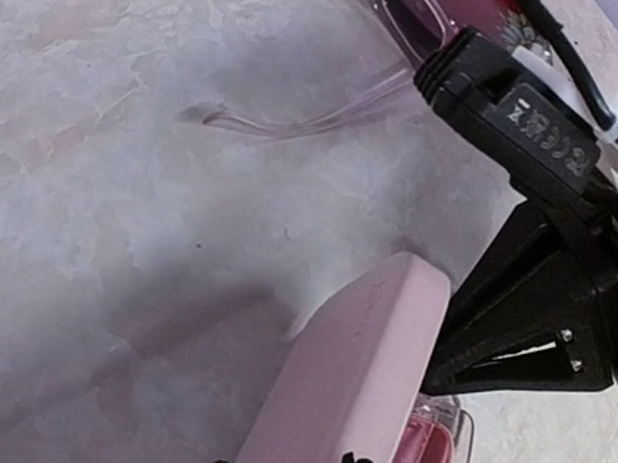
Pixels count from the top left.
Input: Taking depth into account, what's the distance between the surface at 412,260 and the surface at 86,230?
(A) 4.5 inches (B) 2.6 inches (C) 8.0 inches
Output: (A)
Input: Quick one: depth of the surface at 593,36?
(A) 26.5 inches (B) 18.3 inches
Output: (B)
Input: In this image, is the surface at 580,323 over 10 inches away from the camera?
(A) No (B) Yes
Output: (A)
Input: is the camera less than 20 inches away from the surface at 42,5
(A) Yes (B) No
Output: (A)
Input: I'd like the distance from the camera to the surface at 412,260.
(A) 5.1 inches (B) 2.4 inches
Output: (A)
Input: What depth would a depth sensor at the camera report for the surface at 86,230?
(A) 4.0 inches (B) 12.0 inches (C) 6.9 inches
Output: (C)
